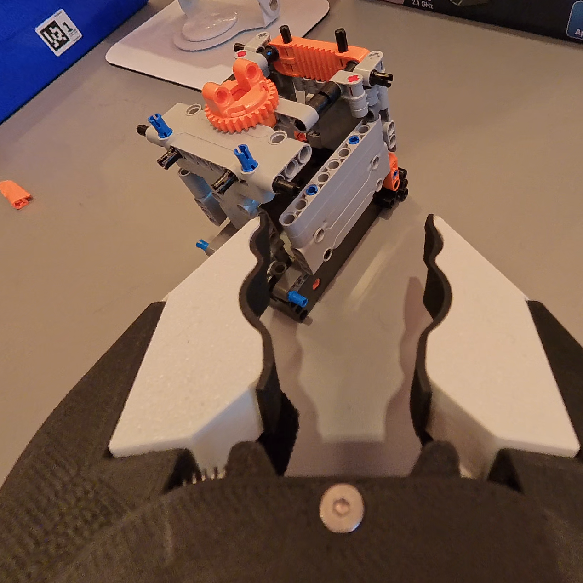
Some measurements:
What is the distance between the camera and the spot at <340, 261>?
20.4 centimeters.

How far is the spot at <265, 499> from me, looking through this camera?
5.5 centimeters.

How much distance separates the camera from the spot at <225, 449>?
7.3 centimeters.

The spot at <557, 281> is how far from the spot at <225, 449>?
17.6 centimeters.

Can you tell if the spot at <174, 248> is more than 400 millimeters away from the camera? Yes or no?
No.

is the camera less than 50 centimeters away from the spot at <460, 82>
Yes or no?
Yes.

